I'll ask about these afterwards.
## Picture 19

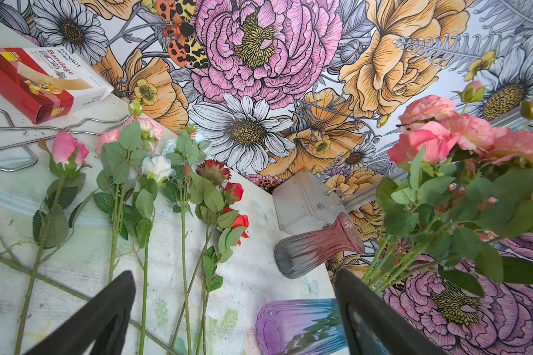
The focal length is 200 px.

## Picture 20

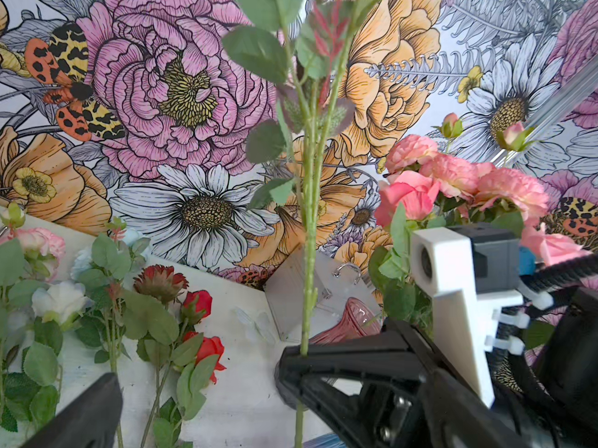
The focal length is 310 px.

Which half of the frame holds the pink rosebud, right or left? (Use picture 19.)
left
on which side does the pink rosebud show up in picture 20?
right
